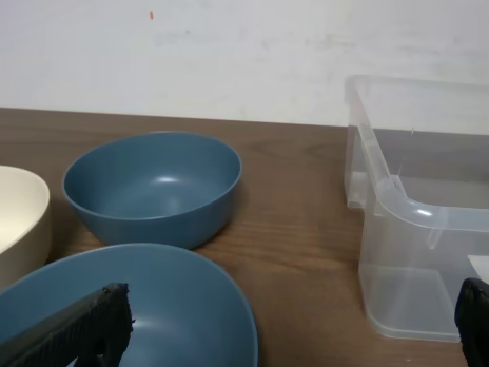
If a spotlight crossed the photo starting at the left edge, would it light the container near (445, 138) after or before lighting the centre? after
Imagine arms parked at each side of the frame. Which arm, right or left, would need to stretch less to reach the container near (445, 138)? right
